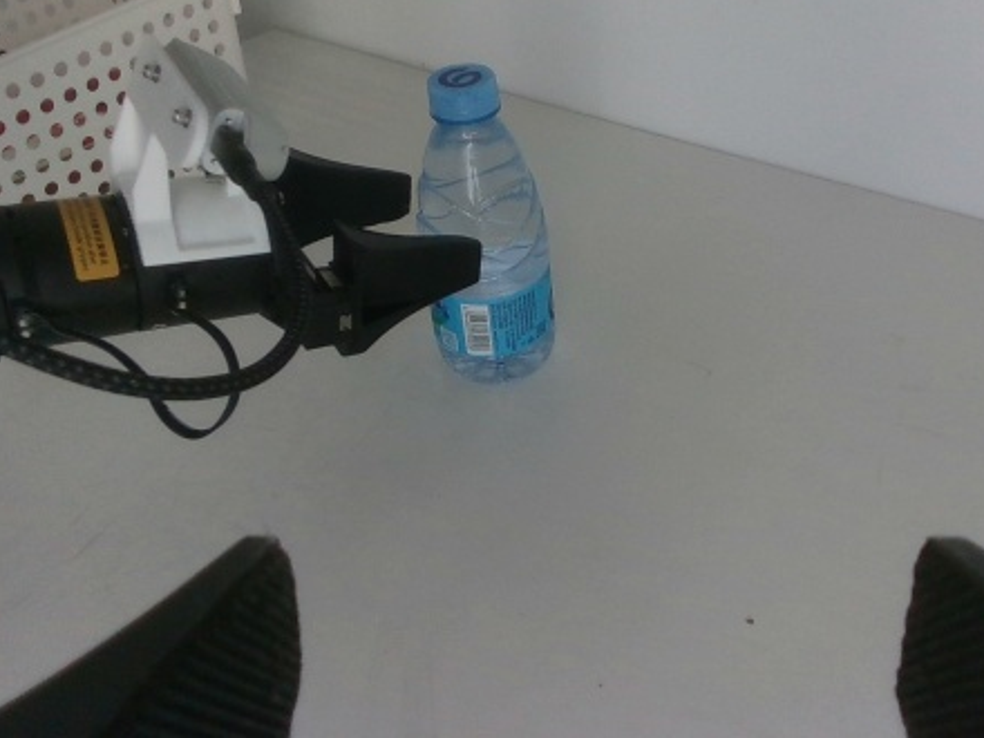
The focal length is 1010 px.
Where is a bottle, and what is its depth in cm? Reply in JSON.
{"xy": [477, 197], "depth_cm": 47.3}
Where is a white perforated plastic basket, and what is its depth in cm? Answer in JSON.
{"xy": [5, 25], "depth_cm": 73.6}
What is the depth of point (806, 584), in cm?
43.9
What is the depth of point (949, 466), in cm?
48.6
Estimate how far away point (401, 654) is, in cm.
42.3
